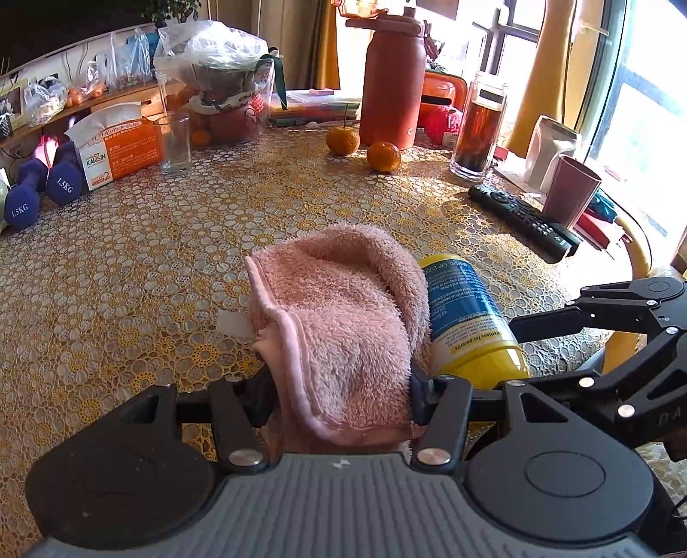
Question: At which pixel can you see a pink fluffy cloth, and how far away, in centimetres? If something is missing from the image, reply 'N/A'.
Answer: <339, 326>, 12.0 centimeters

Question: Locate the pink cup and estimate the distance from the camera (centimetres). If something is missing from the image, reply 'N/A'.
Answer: <566, 189>, 34.7 centimeters

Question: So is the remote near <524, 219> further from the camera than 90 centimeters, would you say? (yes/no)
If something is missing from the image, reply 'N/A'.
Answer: no

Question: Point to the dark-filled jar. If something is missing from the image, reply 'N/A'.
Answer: <476, 128>

